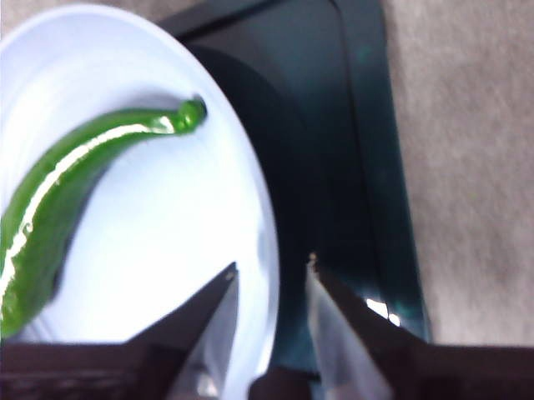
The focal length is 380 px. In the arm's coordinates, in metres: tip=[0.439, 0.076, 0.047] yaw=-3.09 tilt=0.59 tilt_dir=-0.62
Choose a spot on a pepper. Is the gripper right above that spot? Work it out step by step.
Pepper: pixel (42, 216)
Where the gripper would land: (276, 289)
Offset right in the image ≈ -0.114 m
Offset up in the image ≈ 0.020 m
Image right, in the arm's axes = (cos(yaw), sin(yaw)) = (cos(-3.09), sin(-3.09)) = (-0.999, -0.052)
Image up, in the arm's axes = (-sin(yaw), cos(yaw)) = (0.052, -0.999)
Move = offset right × image right + offset up × image up = -0.114 × (-0.999, -0.052) + 0.020 × (0.052, -0.999) = (0.115, -0.014) m
Target = tip + move = (0.439, 0.076) + (0.115, -0.014) = (0.554, 0.062) m
Length of the move = √(0.115² + (-0.014)²) = 0.116 m
Lined up (within 0.02 m)? 0.116 ≥ 0.02, so no
